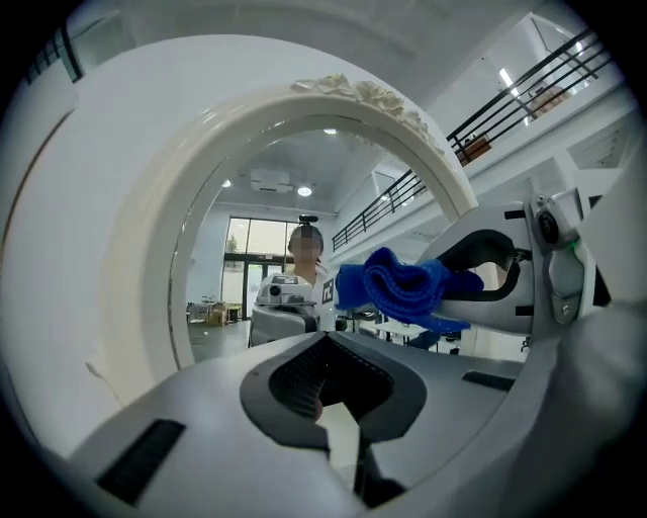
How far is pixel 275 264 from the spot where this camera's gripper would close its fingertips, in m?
6.274

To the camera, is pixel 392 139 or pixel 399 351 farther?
pixel 392 139

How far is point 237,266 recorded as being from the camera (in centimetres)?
559.9

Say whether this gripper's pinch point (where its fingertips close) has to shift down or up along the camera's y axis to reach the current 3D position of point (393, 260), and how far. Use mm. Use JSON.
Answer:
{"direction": "up", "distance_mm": 50}

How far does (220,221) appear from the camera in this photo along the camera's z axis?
5.347m

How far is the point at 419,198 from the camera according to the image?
2394mm

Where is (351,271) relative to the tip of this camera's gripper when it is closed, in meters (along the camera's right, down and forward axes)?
(0.014, -0.040, 0.018)

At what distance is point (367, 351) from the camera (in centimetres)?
7.2

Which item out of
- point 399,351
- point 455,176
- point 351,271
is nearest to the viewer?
point 399,351

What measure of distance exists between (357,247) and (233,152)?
16.121ft

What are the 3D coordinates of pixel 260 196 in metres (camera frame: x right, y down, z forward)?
(-2.580, -2.338, 5.542)

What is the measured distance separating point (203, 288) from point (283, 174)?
500.5 cm

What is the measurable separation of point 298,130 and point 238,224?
22.298ft

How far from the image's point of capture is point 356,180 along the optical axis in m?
5.103

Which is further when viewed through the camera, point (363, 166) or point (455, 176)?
point (363, 166)

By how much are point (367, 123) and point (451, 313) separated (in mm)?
304

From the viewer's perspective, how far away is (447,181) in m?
0.236

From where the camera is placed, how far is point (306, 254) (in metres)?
0.720

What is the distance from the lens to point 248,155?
14.8 cm

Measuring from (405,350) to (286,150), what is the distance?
517.2cm

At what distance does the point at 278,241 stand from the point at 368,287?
6.468 meters

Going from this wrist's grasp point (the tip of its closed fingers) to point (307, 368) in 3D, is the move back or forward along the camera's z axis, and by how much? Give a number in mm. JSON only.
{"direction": "back", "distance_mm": 32}

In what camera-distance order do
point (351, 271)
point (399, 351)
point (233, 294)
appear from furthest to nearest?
1. point (233, 294)
2. point (351, 271)
3. point (399, 351)

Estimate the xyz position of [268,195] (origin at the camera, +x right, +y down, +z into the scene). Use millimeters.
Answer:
(-2247, -2365, 5564)

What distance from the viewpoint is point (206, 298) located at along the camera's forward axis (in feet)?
15.221

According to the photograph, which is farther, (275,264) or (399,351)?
(275,264)

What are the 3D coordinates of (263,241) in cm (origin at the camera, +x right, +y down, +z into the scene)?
(-259.1, -60.1, 606.7)
